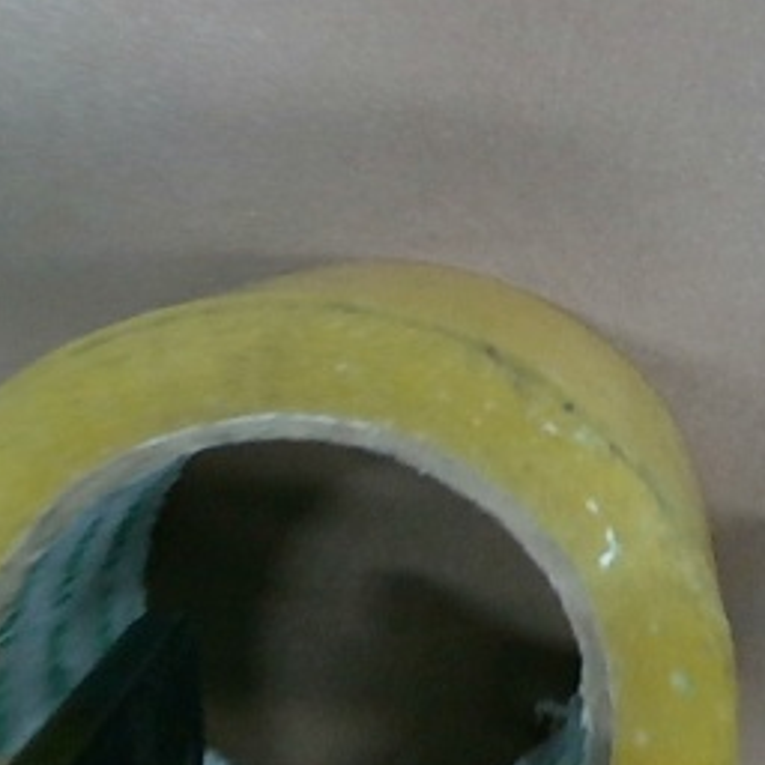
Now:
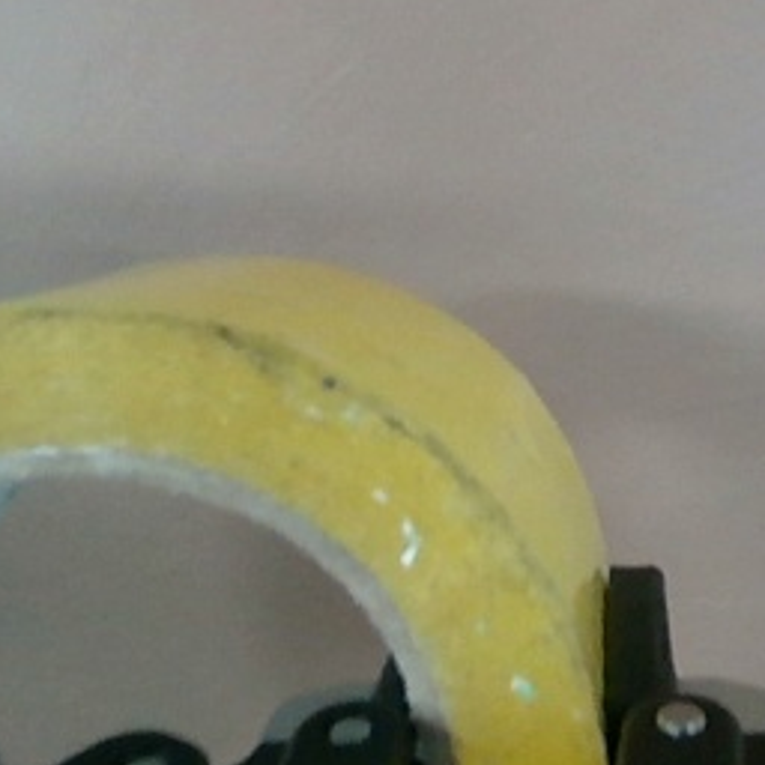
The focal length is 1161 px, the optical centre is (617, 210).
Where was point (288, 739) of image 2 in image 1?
on the gripper
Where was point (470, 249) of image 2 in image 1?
out of view
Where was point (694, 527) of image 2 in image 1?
out of view
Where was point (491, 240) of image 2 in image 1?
out of view
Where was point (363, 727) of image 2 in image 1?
on the gripper
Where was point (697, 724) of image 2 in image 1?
on the gripper
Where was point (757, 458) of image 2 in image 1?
out of view
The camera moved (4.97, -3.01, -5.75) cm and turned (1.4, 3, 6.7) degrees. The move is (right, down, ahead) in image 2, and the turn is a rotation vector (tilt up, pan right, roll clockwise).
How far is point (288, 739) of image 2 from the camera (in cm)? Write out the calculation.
In image 1: it moves with the camera, so can't triangulate
Depth by eye ≈ 11.9 cm
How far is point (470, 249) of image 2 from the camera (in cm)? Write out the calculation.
In image 1: out of view, so can't triangulate
Depth by eye ≈ 23.2 cm
